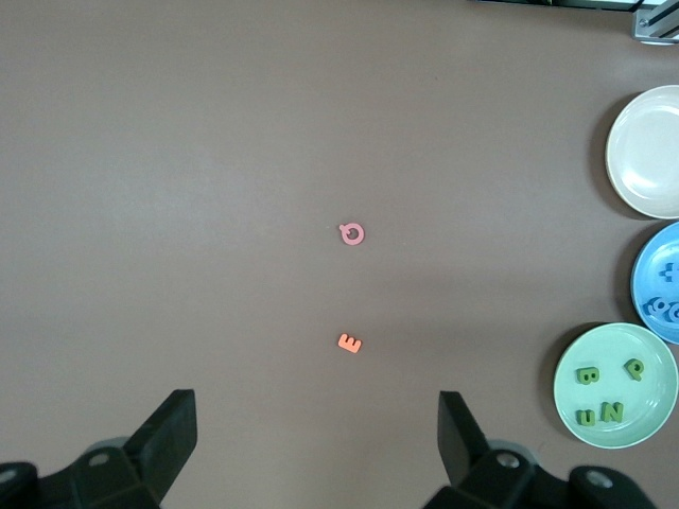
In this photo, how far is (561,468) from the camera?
660mm

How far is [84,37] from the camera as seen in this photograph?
0.592 metres

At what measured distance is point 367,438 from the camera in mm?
644

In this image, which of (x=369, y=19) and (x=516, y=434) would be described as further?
(x=516, y=434)

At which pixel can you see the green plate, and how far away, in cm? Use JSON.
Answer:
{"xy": [651, 408], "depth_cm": 64.8}

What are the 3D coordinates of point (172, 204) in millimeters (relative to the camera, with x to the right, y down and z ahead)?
(-254, -82, 610)

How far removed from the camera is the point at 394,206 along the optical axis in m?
0.626

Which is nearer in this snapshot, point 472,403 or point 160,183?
point 160,183

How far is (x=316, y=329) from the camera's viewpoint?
24.83 inches

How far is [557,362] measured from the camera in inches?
25.66

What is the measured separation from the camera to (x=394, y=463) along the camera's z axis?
648 millimetres

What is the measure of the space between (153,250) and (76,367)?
21.3cm

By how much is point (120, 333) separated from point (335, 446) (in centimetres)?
37.3

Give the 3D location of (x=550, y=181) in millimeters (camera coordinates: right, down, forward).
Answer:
(322, -120, 635)

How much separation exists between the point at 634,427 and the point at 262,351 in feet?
1.970

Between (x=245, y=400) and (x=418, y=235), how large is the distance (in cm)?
36.7

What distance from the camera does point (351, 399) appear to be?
63.9 centimetres
